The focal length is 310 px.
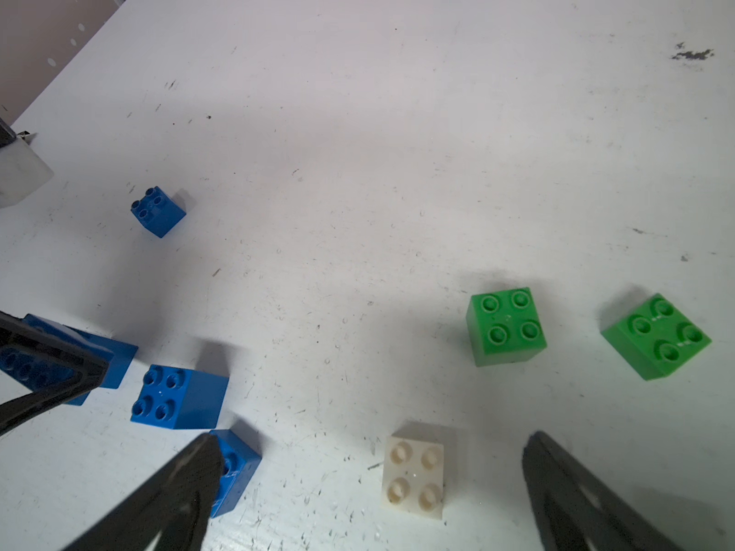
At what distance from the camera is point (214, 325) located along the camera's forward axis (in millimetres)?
246

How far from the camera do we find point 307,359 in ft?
0.724

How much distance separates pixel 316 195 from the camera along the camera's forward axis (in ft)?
0.908

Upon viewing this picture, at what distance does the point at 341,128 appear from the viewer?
30.4 cm

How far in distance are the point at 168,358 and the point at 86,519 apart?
10.1cm

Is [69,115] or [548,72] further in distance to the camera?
[69,115]

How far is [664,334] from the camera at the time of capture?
166 mm

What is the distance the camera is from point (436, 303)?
21.7cm

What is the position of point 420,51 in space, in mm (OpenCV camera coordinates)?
(56, -221, 325)

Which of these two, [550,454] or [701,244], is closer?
[550,454]

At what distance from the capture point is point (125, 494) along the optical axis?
0.690ft

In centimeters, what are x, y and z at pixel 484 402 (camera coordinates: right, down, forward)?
(7.1, 7.2, 18.8)

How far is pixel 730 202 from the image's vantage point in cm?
20.3

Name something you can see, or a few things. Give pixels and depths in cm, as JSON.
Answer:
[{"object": "white brick", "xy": [414, 470], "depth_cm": 16.4}]

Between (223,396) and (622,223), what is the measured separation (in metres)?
0.301

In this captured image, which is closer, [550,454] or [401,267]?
[550,454]

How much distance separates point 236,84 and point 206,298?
254 mm

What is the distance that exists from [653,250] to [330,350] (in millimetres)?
226
